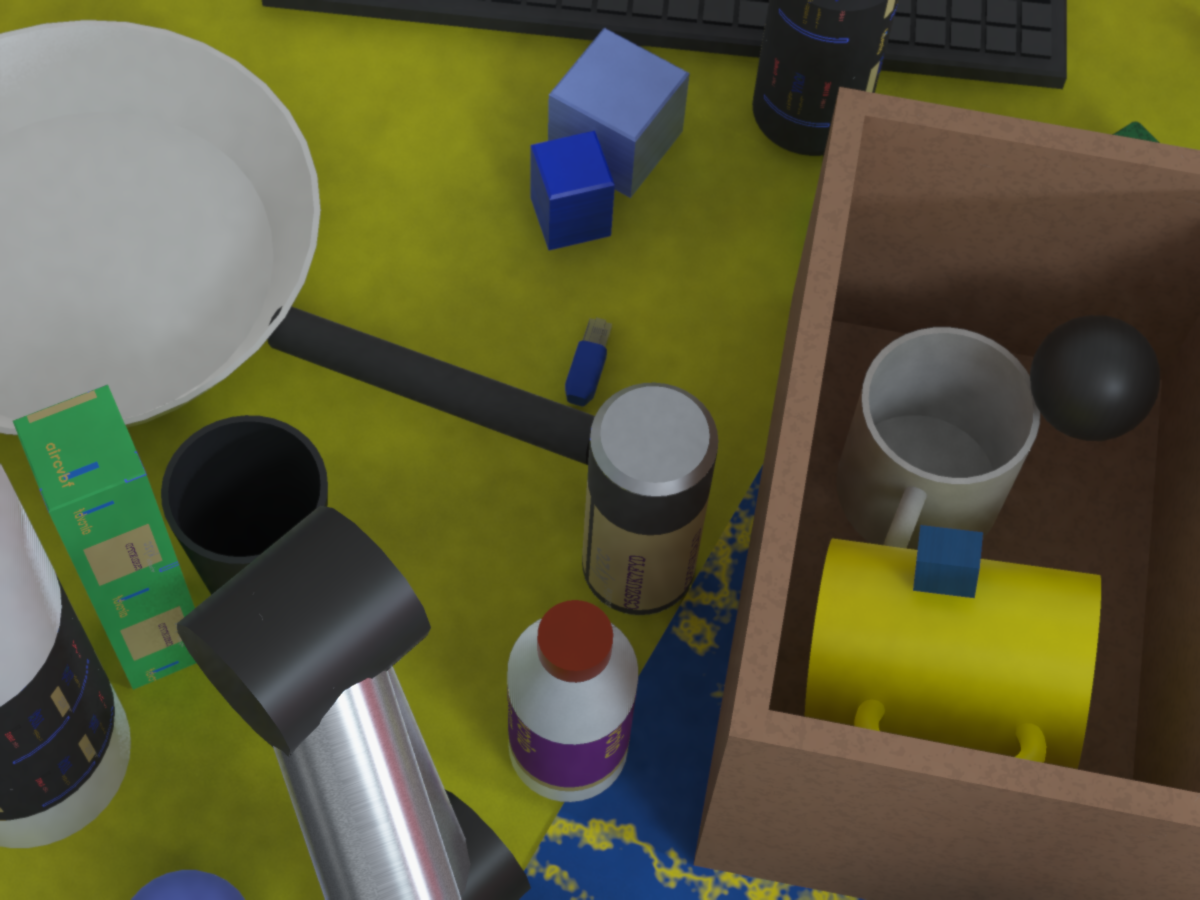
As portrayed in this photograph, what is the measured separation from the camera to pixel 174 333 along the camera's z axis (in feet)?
3.285

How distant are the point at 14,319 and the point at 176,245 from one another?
88 millimetres

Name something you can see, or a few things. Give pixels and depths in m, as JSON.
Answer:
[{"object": "mug", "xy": [956, 654], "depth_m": 0.819}, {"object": "block", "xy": [571, 190], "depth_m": 0.995}]

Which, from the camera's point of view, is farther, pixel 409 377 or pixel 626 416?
pixel 409 377

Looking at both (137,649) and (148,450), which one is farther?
(148,450)

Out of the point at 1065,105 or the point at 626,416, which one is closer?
the point at 626,416

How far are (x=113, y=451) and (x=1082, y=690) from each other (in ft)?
1.280

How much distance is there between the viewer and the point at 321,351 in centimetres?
95.2

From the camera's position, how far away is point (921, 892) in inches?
33.93

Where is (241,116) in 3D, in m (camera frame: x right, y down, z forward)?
(-0.183, -0.170, 1.036)

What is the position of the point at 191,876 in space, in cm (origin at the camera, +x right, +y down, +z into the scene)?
(-16.8, 17.5, 83.5)

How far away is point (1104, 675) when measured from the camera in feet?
3.068

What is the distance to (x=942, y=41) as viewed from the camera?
1085 mm

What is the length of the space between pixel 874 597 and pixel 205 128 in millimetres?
448

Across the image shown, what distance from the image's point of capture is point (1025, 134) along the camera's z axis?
0.869 meters

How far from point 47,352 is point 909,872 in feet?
1.579

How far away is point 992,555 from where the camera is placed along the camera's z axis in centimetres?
96.1

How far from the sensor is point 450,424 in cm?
98.8
